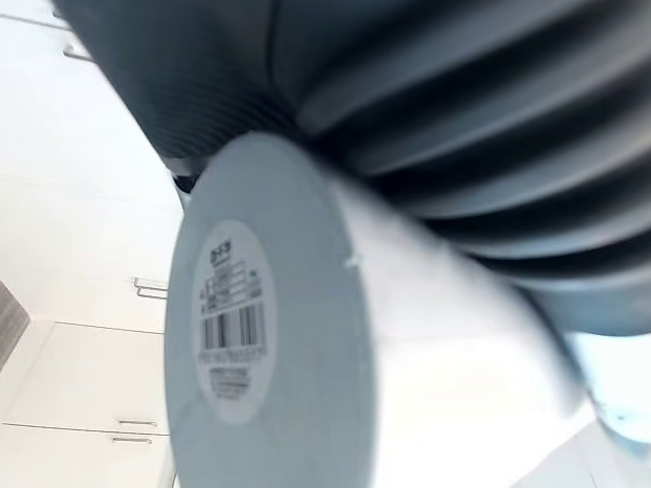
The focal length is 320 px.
what is distance of the barcode label at pixel column 232, row 329 to the camera
(Unit: cm)
Approximately 7.6 cm.
How far away does the spot at column 263, row 28 sit from the point where this was shot? (Unit: cm)
The spot at column 263, row 28 sits about 5.7 cm away.
What depth does the camera see the spot at column 494, row 479 at? (Unit: cm)
It's about 5.8 cm away.
